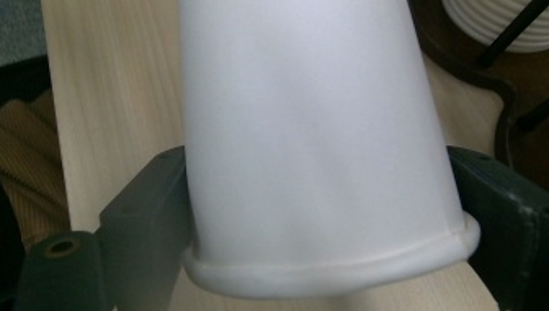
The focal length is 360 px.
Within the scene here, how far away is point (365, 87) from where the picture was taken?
0.063 metres

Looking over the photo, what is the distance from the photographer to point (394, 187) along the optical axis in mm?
63

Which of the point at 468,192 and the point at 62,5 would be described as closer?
the point at 468,192

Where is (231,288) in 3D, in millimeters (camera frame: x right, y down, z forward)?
(-8, 24, 64)

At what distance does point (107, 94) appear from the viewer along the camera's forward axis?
19.1cm

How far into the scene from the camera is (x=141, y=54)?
19.9 cm

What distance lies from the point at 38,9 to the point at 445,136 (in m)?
1.214

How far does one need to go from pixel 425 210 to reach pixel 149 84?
0.547ft

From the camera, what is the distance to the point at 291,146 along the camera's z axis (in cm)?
6.3

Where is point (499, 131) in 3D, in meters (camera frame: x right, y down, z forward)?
(0.112, -0.012, 0.172)

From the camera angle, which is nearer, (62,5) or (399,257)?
(399,257)

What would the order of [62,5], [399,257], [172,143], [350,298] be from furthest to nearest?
[62,5] > [172,143] > [350,298] > [399,257]

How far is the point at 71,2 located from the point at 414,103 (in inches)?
8.85

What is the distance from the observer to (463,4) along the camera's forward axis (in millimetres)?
174

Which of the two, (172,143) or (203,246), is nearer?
(203,246)

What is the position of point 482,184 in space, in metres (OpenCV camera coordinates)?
(0.044, 0.006, 0.073)

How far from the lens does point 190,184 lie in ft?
0.240

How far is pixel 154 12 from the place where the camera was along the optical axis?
0.687 feet

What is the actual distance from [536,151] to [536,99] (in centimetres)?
2.9

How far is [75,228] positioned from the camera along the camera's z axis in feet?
0.545

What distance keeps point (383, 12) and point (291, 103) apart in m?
0.026

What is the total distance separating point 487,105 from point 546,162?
40 mm

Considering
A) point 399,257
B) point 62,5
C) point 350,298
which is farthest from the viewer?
point 62,5
